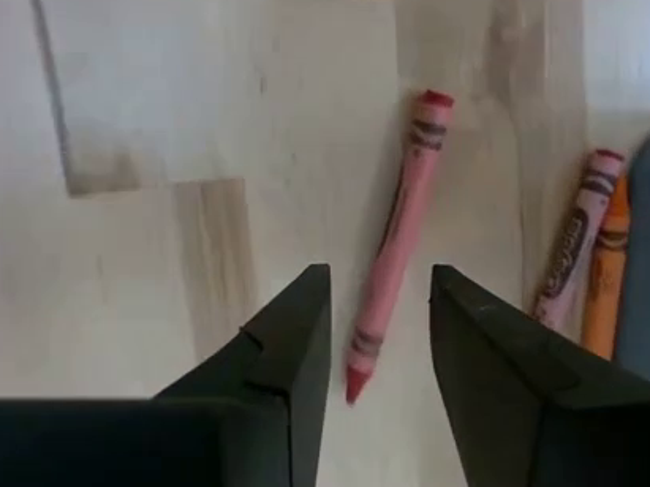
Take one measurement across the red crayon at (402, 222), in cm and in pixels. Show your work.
Actual size ≈ 9.3 cm
Opposite edges: (353, 403), (438, 93)
Size in pixels = √((438 − 353)² + (403 − 93)²) = 321 px
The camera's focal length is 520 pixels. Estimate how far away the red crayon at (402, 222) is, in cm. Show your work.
Depth = focal length × actual size / size in pixels = 520 × 9.3 / 321 = 15.1 cm
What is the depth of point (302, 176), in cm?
13.8
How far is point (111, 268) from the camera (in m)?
0.13
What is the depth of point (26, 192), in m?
0.12
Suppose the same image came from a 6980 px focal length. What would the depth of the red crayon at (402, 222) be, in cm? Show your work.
Depth = focal length × actual size / size in pixels = 6980 × 9.3 / 321 = 202.2 cm
